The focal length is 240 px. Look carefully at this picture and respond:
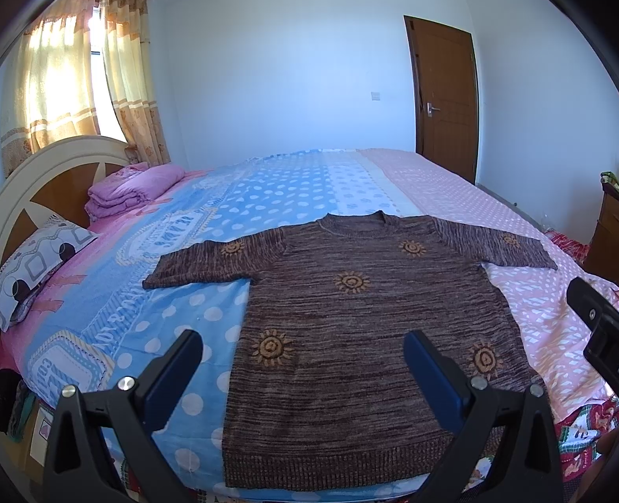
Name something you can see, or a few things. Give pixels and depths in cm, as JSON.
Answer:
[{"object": "bedsheet", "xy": [123, 302], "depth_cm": 37.0}]

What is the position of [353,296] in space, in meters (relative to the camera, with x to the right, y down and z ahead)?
(0.066, 0.067, 0.352)

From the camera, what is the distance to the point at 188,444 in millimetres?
176

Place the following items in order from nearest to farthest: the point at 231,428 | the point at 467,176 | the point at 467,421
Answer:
1. the point at 467,421
2. the point at 231,428
3. the point at 467,176

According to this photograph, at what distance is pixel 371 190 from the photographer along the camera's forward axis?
2.436 feet

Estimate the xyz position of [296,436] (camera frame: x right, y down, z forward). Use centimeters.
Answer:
(-1.2, 19.3, 20.0)

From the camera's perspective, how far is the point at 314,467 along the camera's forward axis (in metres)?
0.17

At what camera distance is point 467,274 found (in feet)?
1.17

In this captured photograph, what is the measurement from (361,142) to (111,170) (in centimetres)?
223.6

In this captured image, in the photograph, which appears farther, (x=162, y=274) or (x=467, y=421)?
(x=162, y=274)

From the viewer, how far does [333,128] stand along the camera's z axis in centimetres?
220.8

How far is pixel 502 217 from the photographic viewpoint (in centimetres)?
54.8

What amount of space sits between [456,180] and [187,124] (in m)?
2.48

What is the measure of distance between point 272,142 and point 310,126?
16.23 inches

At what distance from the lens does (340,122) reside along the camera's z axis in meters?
2.18

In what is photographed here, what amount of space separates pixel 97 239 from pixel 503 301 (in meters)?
1.23

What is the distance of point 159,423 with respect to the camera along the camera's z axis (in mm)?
56

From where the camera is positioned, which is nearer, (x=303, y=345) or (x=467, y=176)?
(x=303, y=345)
